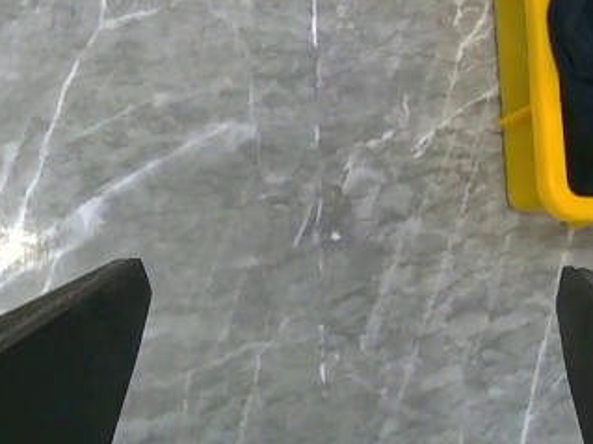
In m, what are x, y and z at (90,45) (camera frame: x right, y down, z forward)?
(-0.099, -0.086, 0.361)

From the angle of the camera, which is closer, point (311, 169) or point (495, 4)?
point (311, 169)

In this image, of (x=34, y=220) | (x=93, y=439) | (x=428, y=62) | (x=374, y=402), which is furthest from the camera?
(x=428, y=62)

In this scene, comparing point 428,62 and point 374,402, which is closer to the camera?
point 374,402

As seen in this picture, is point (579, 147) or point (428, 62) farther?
point (428, 62)

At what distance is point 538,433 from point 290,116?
8.80 inches

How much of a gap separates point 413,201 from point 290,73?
97 mm

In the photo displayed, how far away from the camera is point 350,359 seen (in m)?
0.374

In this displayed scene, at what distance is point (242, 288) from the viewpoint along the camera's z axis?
0.364 m

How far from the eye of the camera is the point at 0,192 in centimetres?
33.9

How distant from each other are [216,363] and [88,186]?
0.102 meters

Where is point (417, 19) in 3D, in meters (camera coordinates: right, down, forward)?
(0.071, -0.119, 0.419)

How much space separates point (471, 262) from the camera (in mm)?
404

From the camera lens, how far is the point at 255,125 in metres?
0.380

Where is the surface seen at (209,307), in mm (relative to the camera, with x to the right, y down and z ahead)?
(-41, 41, 358)

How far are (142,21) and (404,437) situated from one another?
25.0 cm

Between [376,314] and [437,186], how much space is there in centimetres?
8.2

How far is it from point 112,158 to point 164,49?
0.063 meters

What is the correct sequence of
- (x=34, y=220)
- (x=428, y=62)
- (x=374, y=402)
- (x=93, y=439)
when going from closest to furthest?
1. (x=93, y=439)
2. (x=34, y=220)
3. (x=374, y=402)
4. (x=428, y=62)

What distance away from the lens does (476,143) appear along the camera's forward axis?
0.418 m

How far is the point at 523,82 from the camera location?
396 mm

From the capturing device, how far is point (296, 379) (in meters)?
0.364

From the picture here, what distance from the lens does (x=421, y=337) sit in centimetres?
38.8
